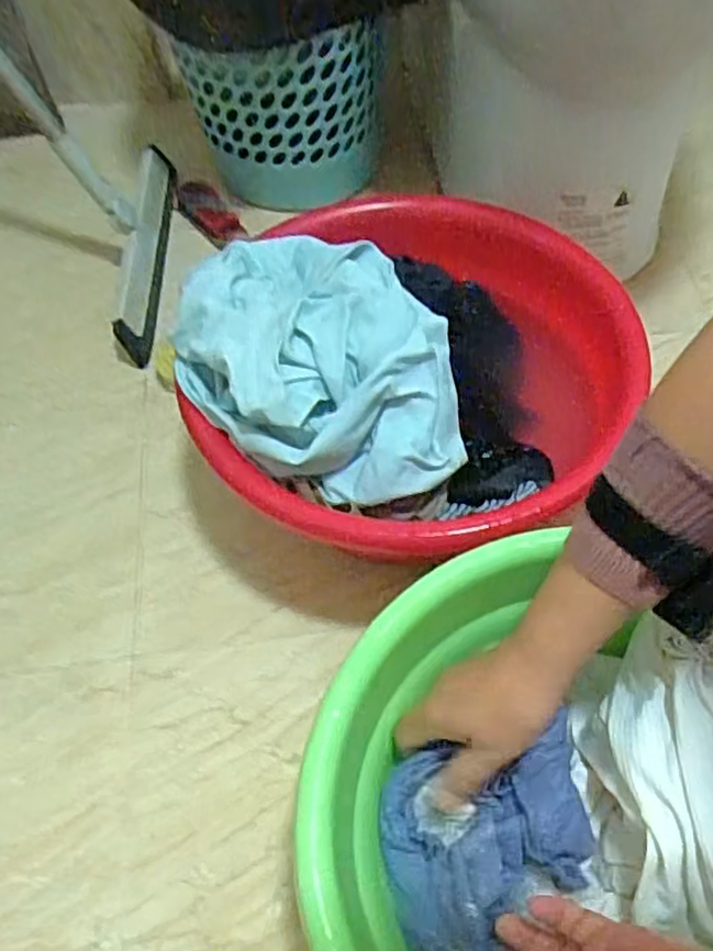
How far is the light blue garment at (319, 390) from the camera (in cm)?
54.3
